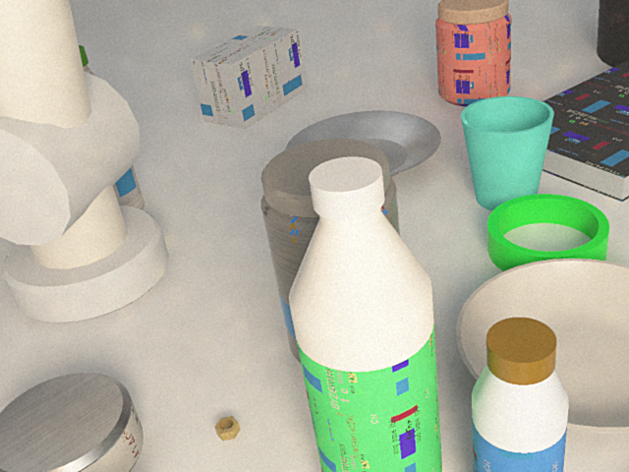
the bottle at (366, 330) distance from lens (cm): 29.6
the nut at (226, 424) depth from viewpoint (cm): 44.7
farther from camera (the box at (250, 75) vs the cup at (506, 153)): box
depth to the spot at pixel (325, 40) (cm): 107.2
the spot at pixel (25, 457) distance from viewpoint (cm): 40.4
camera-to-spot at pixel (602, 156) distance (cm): 62.1
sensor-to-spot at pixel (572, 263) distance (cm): 49.5
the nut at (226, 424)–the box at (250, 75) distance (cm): 47.8
